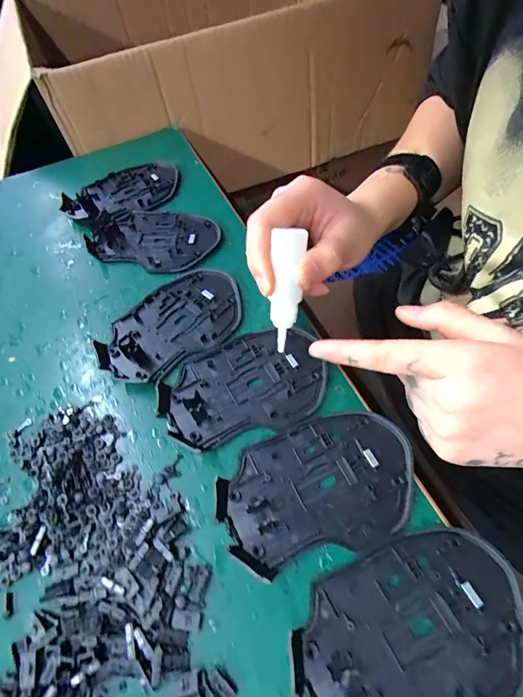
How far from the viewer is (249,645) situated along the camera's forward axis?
0.169 meters

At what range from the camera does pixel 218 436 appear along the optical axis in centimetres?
22.2

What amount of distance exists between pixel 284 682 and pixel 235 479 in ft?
0.310

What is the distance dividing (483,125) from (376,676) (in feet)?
1.044

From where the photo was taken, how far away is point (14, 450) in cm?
22.5

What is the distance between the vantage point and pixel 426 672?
0.525 ft

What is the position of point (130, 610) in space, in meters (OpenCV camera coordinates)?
(-0.065, 0.131, 0.174)

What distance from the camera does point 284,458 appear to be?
0.702 feet

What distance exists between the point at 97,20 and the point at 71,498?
766 millimetres

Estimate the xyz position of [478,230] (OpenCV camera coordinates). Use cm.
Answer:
(14.6, -7.9, 24.3)

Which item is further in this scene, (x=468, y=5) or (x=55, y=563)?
(x=468, y=5)

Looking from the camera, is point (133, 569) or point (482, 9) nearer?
point (133, 569)

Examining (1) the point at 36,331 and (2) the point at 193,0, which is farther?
(2) the point at 193,0

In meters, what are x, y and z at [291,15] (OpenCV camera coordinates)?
(0.032, -0.355, 0.388)

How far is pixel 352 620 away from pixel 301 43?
0.535 m

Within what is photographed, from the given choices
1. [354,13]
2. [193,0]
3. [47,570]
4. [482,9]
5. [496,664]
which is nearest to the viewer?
[496,664]

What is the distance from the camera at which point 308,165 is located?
1.768 ft

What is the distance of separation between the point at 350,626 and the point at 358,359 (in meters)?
0.136

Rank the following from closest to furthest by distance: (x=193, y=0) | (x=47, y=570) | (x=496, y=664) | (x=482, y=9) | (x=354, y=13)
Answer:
(x=496, y=664) < (x=47, y=570) < (x=482, y=9) < (x=354, y=13) < (x=193, y=0)

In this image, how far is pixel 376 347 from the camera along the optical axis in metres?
0.211

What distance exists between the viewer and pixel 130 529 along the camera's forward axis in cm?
19.7

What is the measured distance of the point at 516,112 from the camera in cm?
20.5

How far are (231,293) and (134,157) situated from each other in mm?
233
